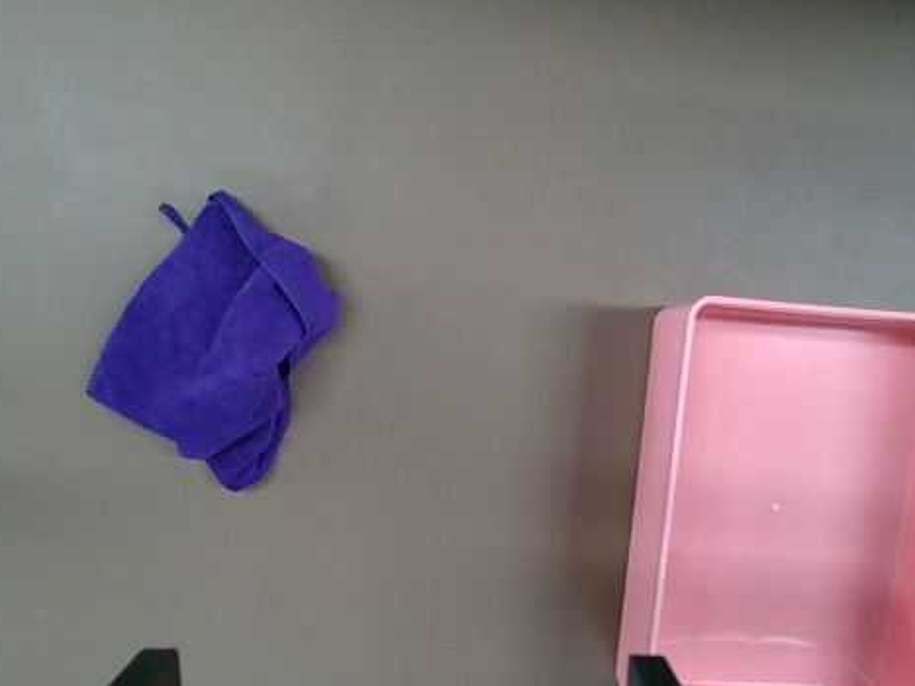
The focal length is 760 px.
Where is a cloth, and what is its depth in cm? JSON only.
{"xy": [206, 345], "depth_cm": 52.6}
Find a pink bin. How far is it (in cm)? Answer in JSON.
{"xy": [837, 453], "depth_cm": 58.8}
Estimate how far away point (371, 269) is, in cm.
55.1
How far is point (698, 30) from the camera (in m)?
0.540
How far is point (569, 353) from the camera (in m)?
0.567
